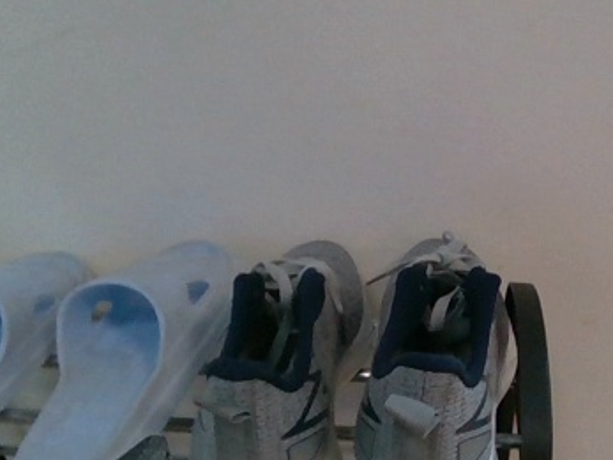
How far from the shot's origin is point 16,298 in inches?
18.96

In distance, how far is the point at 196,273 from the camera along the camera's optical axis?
0.482 m

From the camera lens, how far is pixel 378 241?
52.3 cm

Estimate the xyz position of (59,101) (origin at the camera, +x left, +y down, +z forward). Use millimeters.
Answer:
(170, -88, 530)

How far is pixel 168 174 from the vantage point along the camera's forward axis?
53.8cm

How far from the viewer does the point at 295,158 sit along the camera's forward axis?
51.2cm

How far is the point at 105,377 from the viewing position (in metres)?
0.419

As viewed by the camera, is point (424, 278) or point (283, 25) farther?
point (283, 25)

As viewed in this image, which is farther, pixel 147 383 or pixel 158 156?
pixel 158 156

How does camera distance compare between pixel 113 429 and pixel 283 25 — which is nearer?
pixel 113 429

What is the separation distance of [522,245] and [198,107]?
0.249 m

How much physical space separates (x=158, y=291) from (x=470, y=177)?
0.223 meters

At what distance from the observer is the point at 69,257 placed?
56.5 centimetres

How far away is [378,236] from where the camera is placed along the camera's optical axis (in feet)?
1.709

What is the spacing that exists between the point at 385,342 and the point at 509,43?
0.226m

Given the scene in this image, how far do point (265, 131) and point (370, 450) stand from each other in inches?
10.03

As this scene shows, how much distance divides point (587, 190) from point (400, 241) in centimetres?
13.9

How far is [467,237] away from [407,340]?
0.574 ft

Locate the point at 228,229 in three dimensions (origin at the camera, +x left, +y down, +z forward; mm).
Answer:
(57, 0, 546)

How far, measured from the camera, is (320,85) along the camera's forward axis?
48.7cm

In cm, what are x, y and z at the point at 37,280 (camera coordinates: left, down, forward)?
(18.3, 3.6, 51.2)
